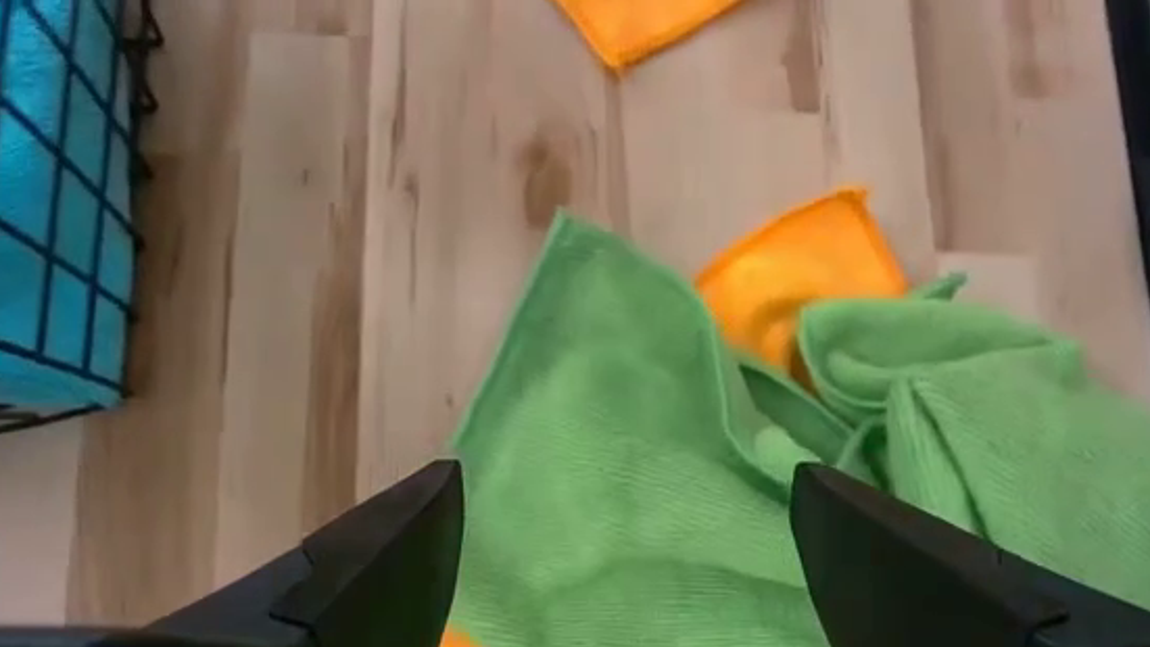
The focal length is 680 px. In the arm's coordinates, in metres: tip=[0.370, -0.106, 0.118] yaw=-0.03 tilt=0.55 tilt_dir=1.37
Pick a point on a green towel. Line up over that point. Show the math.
Green towel: at (633, 499)
Going straight down, the gripper lands at: (571, 505)
Error right in the image ≈ 0.020 m
Error up in the image ≈ 0.002 m
Image right, in the arm's axes = (cos(yaw), sin(yaw)) = (cos(-0.03), sin(-0.03)) = (1.000, -0.030)
Image up, in the arm's axes = (-sin(yaw), cos(yaw)) = (0.030, 1.000)
Move = error right · image right + error up · image up = 0.020 · (1.000, -0.030) + 0.002 · (0.030, 1.000) = (0.020, 0.001) m
Goal = tip + move = (0.370, -0.106) + (0.020, 0.001) = (0.390, -0.105) m
Distance to move = √(0.020² + 0.001²) = 0.02002 m
Already lined up (within 0.02 m)? 0.02002 ≥ 0.02, so no
